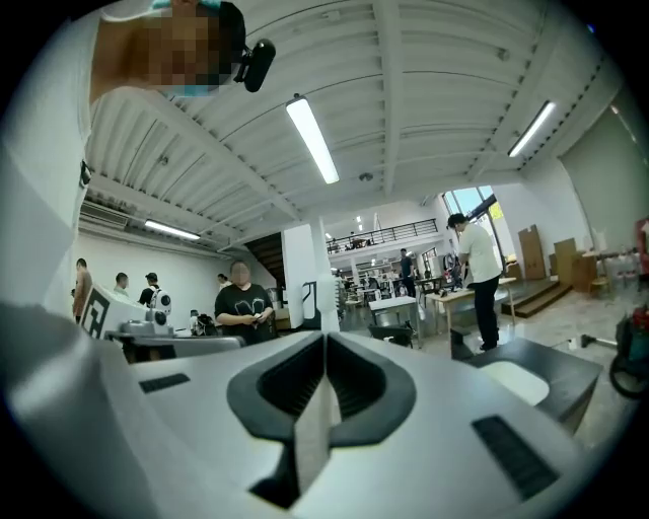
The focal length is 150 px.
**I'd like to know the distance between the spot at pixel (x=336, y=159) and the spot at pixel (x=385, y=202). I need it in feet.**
4.3 ft

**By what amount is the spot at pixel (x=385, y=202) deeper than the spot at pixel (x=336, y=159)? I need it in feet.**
2.7 ft

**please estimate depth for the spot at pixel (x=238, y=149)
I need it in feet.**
4.7 ft

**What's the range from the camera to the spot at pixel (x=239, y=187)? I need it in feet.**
6.9 ft

